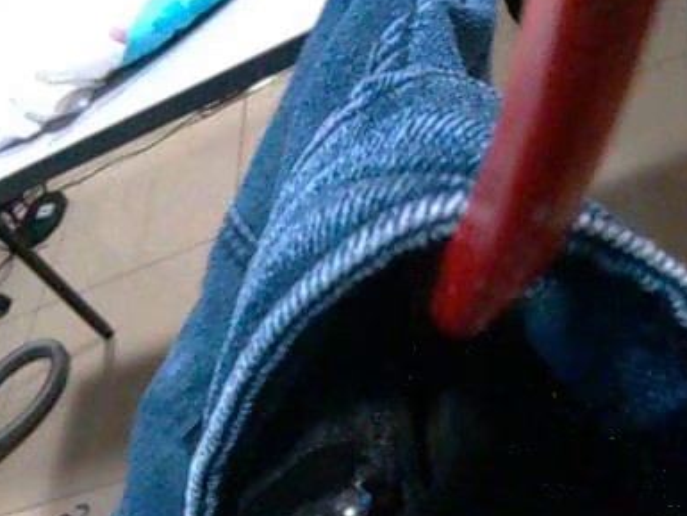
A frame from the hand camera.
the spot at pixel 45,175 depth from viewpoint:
45 cm
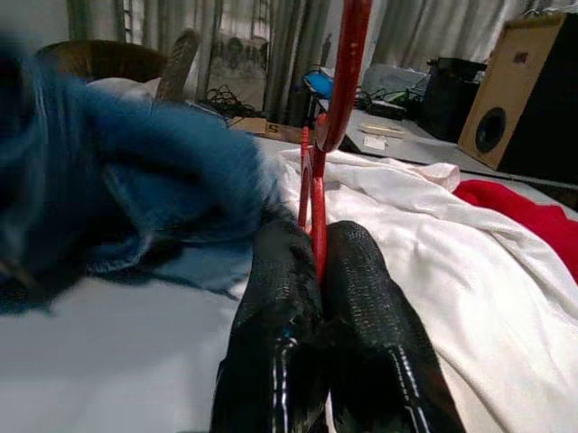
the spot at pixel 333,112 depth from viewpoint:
7 cm
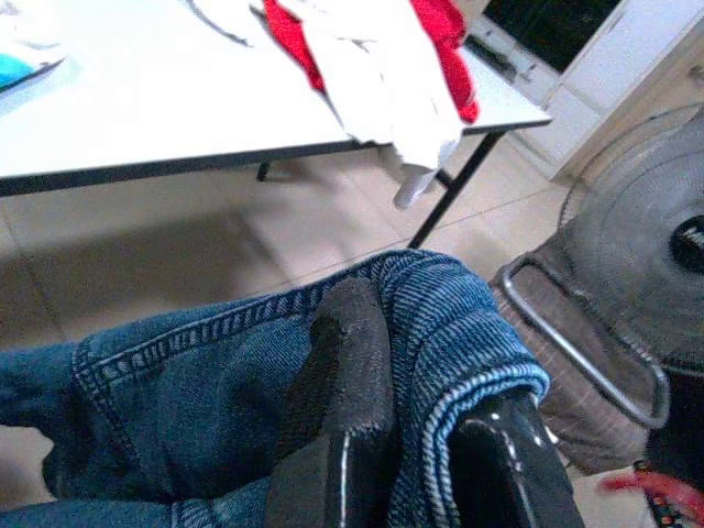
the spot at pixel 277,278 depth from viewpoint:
122 cm
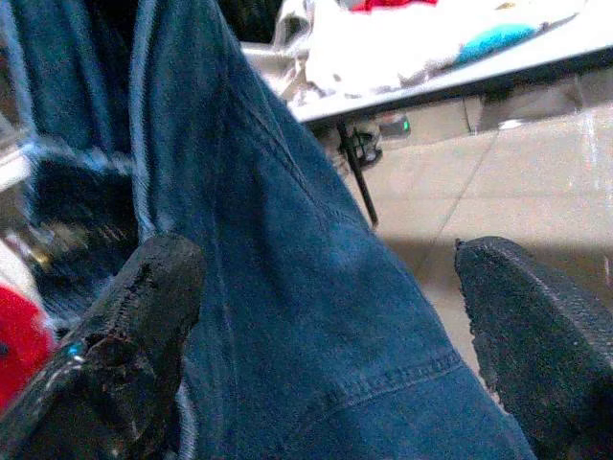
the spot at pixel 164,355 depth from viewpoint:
7 cm
